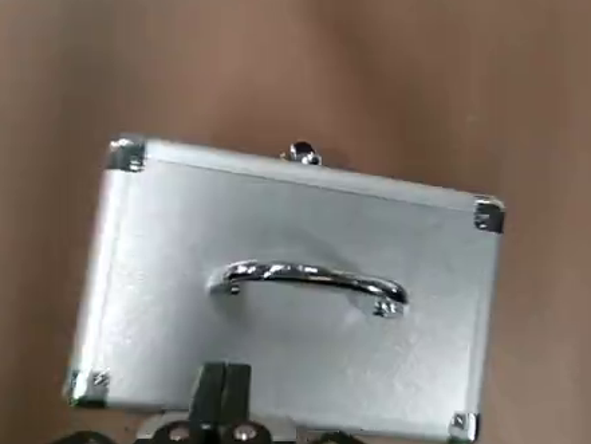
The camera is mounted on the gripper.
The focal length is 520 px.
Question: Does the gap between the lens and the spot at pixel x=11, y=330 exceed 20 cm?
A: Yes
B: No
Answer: A

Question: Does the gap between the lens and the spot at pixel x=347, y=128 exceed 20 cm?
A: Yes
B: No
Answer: A

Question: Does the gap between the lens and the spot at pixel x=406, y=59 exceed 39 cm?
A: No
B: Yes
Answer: B

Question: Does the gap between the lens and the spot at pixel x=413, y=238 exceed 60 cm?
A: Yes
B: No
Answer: B

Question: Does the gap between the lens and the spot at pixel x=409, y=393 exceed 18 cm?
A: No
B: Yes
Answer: B

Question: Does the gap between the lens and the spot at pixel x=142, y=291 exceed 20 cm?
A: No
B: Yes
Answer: B

